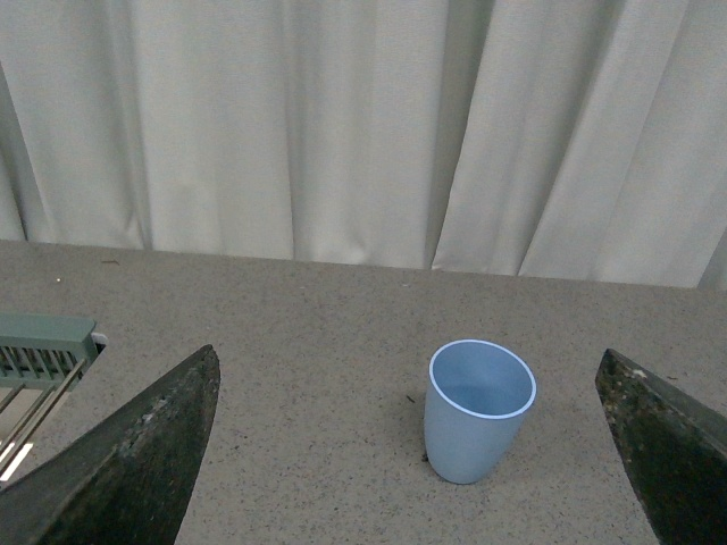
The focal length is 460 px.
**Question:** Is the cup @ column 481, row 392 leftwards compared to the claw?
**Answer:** Nope

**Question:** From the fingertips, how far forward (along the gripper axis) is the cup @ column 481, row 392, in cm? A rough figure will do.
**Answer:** Roughly 21cm

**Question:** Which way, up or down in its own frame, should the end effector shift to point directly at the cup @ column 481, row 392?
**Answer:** Down

